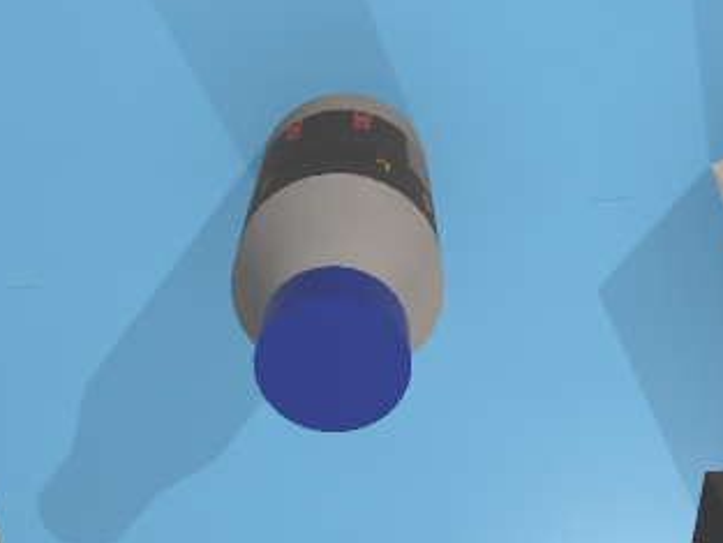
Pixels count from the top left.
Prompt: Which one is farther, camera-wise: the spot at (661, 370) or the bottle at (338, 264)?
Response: The spot at (661, 370).

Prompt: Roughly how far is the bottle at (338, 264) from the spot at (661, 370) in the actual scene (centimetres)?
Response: 15.2 cm.

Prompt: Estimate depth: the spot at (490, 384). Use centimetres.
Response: 31.5 cm.

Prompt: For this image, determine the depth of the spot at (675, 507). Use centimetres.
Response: 33.5 cm.

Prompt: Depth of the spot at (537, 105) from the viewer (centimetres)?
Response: 27.7 cm.

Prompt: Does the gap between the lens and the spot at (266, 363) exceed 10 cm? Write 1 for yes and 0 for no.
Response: 1

